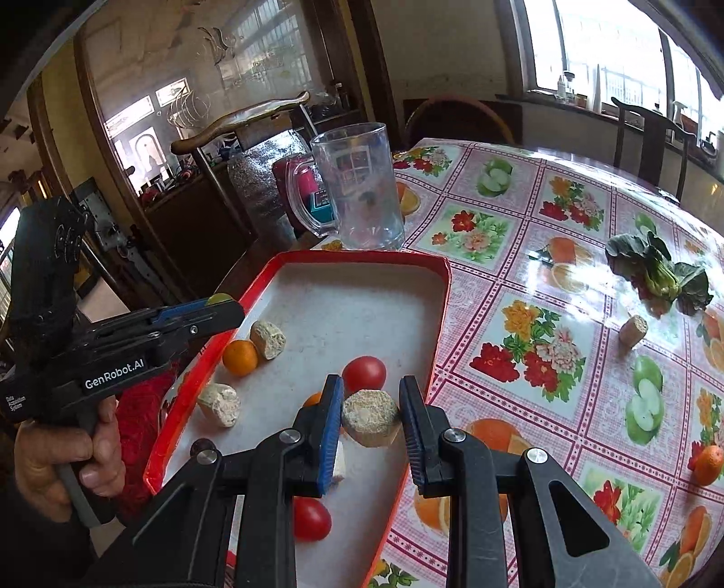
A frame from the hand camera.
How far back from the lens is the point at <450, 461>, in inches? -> 2.8 in from the camera.
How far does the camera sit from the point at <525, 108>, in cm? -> 100.1 cm from the camera.
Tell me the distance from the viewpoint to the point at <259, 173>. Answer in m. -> I'd estimate 0.601 m.
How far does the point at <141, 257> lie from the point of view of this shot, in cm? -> I'd estimate 85.5 cm.
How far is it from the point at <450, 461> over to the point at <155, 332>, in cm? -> About 14.0 cm.
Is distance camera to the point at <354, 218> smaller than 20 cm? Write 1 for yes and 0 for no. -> 0
